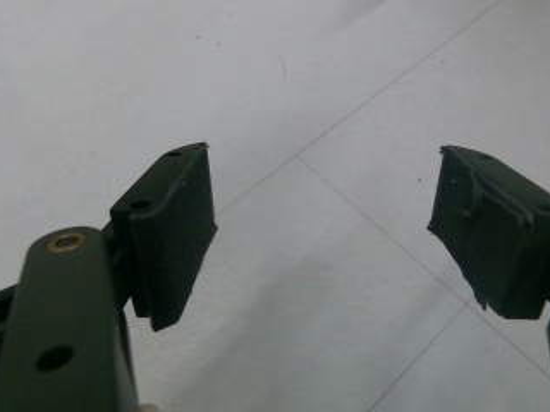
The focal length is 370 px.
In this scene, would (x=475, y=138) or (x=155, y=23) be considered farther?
(x=155, y=23)

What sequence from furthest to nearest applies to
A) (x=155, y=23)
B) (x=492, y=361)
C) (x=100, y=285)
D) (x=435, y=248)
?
(x=155, y=23) > (x=435, y=248) > (x=492, y=361) > (x=100, y=285)

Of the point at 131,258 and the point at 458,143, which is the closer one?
the point at 131,258

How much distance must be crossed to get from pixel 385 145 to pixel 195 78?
4.27 inches

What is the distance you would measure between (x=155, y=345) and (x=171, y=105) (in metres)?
0.12

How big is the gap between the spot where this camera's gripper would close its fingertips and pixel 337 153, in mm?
65

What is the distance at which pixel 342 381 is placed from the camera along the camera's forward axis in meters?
0.12

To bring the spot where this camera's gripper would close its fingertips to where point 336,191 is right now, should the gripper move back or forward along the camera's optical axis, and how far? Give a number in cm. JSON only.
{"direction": "forward", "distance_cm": 5.0}

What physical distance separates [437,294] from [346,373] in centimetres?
4.3

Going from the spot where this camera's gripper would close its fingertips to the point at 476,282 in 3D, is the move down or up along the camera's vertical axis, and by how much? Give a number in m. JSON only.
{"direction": "down", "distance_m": 0.024}

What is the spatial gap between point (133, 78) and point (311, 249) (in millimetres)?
143

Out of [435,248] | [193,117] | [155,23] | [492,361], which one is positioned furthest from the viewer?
[155,23]

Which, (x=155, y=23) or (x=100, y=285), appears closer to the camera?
(x=100, y=285)

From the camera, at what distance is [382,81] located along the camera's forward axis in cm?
18.4

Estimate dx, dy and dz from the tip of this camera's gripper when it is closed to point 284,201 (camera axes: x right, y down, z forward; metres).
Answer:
(-0.008, 0.003, 0.051)

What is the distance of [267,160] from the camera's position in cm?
17.0

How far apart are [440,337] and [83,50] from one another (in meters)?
0.24

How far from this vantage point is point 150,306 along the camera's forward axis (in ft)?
0.28

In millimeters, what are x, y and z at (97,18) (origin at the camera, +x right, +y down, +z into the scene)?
(-113, -120, 244)

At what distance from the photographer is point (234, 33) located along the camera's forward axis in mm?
217

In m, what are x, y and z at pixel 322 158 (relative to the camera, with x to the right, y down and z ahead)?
(0.021, -0.021, 0.166)

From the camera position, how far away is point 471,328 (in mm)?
124

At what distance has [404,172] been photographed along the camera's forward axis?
6.17 inches

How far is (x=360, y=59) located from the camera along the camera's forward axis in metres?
0.19

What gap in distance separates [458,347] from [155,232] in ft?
0.35

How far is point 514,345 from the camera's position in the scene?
12.0cm

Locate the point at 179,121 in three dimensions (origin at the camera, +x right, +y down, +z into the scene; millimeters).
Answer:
(-47, -43, 189)
